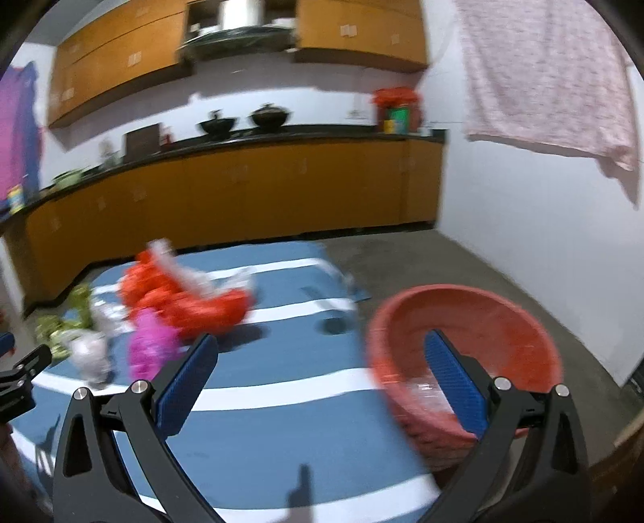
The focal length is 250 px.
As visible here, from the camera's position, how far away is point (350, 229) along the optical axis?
1.900m

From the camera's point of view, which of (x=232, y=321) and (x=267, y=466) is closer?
(x=267, y=466)

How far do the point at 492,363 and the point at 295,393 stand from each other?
1.152ft

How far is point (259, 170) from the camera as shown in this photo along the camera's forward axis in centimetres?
151.8

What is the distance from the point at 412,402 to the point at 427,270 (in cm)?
133.5

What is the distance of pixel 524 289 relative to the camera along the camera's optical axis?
3.620 ft

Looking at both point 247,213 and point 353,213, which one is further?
point 353,213

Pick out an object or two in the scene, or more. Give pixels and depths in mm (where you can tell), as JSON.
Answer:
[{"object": "patterned cloth", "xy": [552, 76]}, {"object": "red basket", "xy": [467, 345], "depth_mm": 380}]

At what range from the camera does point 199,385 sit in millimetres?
81

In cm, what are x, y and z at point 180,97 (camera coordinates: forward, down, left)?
(155.3, -143.3, 123.0)

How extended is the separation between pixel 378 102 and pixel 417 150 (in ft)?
2.031

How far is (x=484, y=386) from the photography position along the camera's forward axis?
61mm

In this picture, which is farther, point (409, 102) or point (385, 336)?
point (409, 102)

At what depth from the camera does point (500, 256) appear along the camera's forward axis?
1.301m

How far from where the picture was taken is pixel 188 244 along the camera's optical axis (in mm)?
1627

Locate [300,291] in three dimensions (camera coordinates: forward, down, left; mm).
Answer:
(375, 46, 33)

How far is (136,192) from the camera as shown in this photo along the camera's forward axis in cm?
135.8

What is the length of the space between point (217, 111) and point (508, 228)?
2.059 metres
